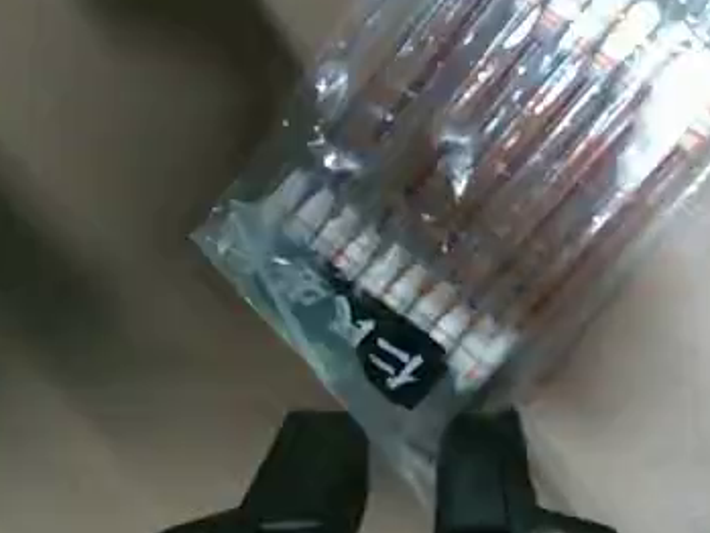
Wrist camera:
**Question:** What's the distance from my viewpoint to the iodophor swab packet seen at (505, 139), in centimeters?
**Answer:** 15.0 cm.

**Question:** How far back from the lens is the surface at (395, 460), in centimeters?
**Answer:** 17.8 cm.

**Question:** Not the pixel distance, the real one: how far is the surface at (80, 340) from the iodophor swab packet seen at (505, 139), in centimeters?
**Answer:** 10.5 cm.

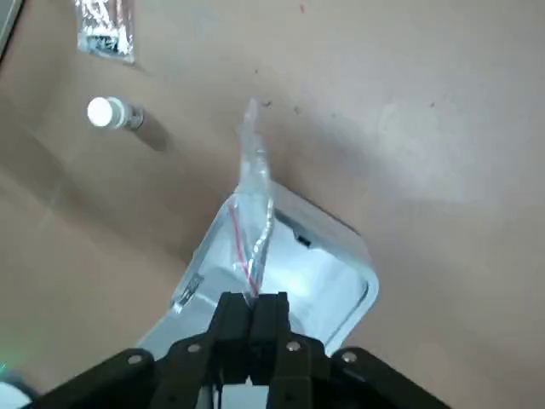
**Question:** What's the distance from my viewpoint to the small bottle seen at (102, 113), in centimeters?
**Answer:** 34.3 cm.

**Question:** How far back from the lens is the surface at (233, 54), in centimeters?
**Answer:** 36.3 cm.

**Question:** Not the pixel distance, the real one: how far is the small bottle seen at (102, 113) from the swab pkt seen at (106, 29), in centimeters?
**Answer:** 12.0 cm.

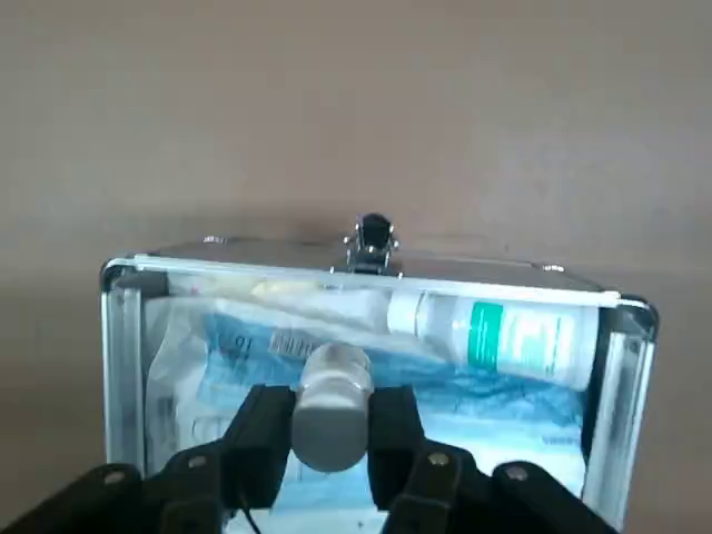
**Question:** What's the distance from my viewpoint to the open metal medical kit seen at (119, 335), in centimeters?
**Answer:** 21.0 cm.

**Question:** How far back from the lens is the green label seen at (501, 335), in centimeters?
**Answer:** 20.3 cm.

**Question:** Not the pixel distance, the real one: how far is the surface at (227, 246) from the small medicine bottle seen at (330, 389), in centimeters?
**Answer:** 16.7 cm.

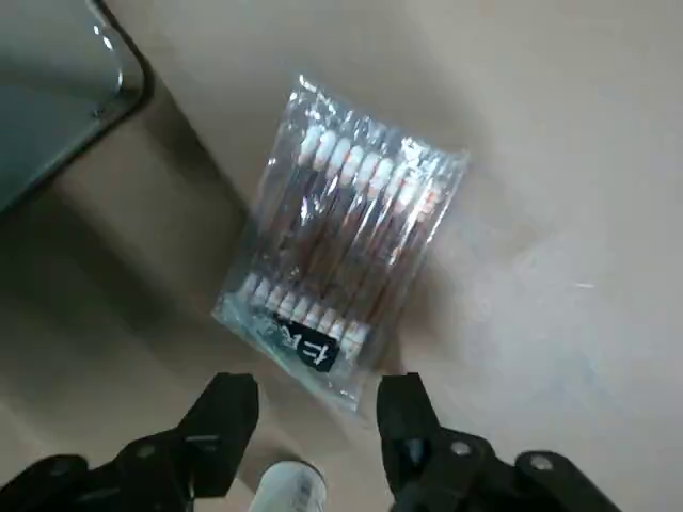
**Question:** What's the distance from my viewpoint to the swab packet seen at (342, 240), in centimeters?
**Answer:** 17.0 cm.

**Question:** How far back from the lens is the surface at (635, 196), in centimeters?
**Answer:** 15.6 cm.

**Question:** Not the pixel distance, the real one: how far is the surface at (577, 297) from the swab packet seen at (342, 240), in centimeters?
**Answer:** 9.9 cm.

